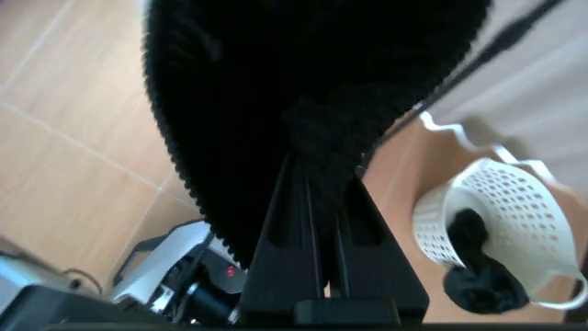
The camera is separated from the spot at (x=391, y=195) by 1.245 m.
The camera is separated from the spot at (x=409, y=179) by 1.257 m.
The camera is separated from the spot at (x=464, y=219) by 1.207 m.
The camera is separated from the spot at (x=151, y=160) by 1.218 m.
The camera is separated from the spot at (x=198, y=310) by 0.929 m.
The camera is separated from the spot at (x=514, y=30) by 0.452 m.
